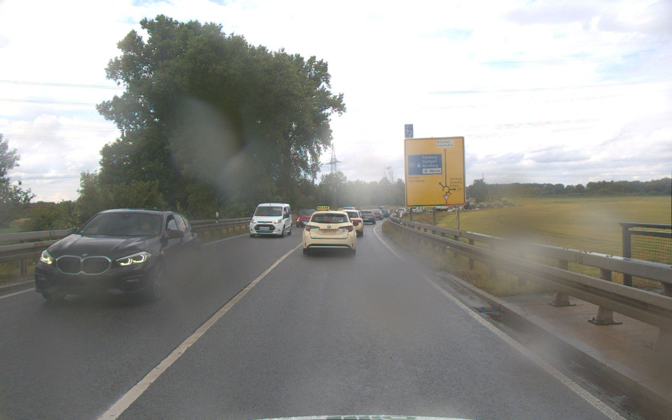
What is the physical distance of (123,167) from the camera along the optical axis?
71604 mm

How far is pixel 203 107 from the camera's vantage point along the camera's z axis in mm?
72542

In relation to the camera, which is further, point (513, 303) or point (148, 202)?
point (148, 202)

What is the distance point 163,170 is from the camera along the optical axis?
71.4 metres

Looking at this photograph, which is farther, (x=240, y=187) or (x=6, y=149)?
(x=240, y=187)

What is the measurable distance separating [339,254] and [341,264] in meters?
3.24

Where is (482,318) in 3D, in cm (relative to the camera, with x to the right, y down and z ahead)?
(201, 153, 811)

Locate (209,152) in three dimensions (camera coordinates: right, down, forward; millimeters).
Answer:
(-15945, -6216, 68396)

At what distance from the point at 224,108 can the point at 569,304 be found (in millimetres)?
63054

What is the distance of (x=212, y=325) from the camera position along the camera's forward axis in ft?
23.9

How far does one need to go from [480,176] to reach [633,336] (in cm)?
3239

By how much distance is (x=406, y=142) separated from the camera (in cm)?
3858

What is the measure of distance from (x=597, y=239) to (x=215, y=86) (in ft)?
148

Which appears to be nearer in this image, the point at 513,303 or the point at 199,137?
the point at 513,303

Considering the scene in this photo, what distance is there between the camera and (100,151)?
242 feet

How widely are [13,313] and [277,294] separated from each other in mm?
4042

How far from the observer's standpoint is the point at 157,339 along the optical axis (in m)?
6.45

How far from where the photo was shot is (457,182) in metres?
38.4

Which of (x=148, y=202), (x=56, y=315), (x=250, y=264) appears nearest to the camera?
(x=56, y=315)

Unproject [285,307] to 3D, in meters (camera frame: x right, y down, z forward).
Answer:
(-0.87, 1.50, 8.80)

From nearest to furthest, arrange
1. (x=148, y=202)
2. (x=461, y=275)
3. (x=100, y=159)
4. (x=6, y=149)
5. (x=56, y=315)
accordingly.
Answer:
(x=56, y=315) < (x=461, y=275) < (x=148, y=202) < (x=6, y=149) < (x=100, y=159)

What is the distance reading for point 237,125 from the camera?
67038 millimetres

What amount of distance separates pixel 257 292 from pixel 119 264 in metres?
2.47
